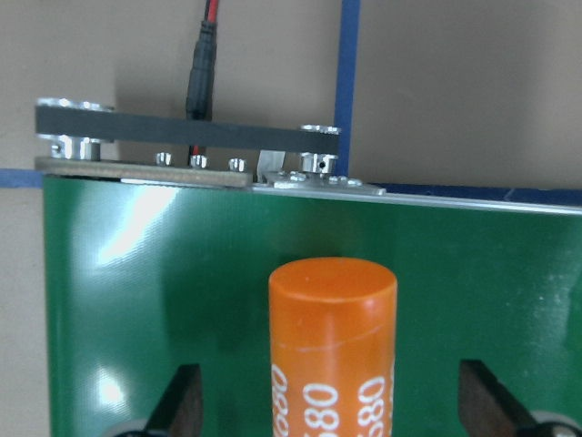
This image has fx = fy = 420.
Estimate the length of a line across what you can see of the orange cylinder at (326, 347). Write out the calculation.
Physical span ≈ 4.2 cm
Edge pixels: (271, 347), (394, 347)
Span in pixels = 394 - 271 = 123 px
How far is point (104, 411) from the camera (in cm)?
17.2
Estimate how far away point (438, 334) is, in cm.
18.6
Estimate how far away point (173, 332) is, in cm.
17.0
